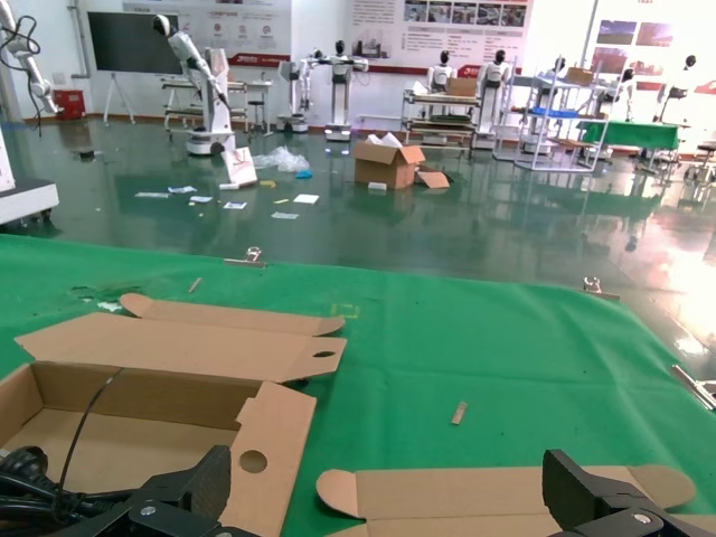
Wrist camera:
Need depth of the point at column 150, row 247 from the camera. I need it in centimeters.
271
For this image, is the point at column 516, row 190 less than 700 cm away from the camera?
yes
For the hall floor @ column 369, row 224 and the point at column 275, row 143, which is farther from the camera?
point at column 275, row 143
